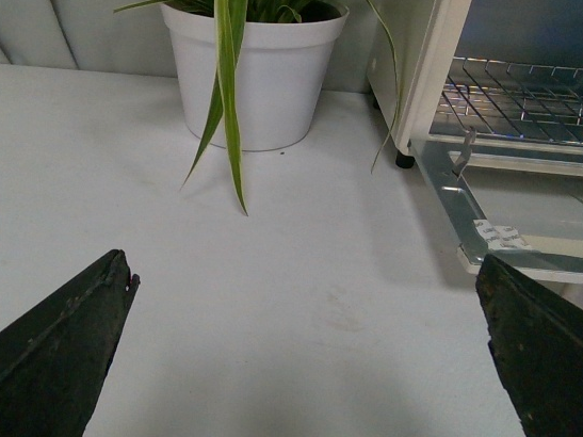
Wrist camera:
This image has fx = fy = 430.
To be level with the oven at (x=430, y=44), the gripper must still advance 26 centimeters.
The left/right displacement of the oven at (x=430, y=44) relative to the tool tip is 13 centimeters to the right.
